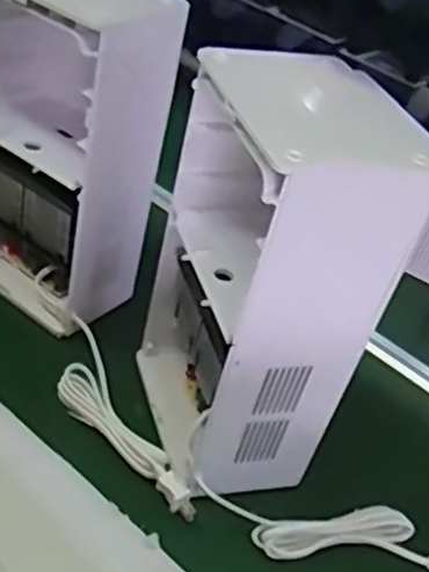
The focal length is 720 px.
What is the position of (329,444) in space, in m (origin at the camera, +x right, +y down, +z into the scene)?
(0.114, 0.160, 0.725)

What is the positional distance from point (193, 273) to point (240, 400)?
13.2 centimetres

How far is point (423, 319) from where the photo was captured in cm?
111.7

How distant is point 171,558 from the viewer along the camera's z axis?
1.966 ft

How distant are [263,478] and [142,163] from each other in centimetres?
35.1

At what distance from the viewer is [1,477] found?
0.635m

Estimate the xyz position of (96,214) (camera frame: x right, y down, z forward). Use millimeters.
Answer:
(-125, -75, 754)

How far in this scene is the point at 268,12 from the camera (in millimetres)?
1551

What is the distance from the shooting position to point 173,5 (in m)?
0.687

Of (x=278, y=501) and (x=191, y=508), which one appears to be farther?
(x=278, y=501)

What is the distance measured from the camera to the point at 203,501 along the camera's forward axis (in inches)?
26.95

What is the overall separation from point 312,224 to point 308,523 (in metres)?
0.313

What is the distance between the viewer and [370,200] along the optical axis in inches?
20.09

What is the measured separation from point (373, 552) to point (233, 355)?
274 millimetres

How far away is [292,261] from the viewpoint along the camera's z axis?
1.727 ft

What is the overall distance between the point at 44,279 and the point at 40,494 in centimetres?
32.6

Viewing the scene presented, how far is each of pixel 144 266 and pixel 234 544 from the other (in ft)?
1.260

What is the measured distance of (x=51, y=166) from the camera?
30.01 inches

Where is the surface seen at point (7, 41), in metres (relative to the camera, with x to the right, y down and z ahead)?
(-0.222, -0.261, 0.768)
